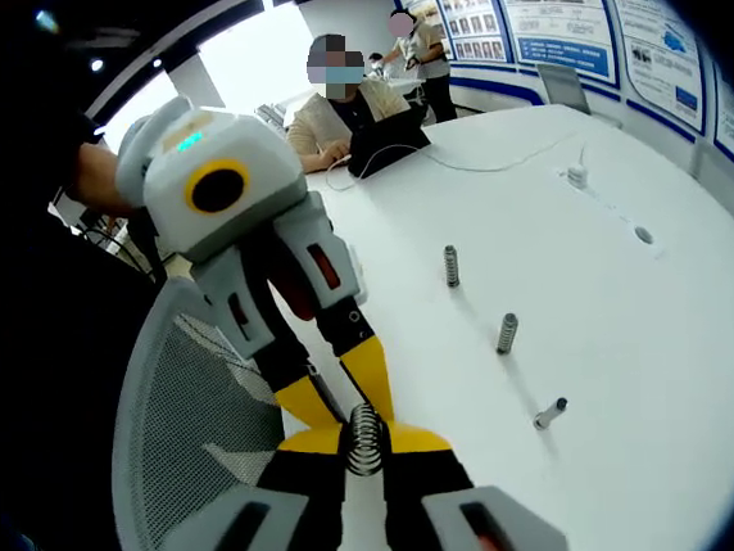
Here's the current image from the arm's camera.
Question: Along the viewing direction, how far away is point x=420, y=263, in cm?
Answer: roughly 36.1 centimetres

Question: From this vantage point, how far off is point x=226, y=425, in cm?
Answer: roughly 25.4 centimetres

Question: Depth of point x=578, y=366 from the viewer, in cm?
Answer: roughly 19.9 centimetres

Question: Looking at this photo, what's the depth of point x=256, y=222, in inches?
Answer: roughly 5.0 inches

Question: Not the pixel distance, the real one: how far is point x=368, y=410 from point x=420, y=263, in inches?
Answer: roughly 10.3 inches

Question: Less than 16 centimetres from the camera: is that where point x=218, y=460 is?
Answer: nope

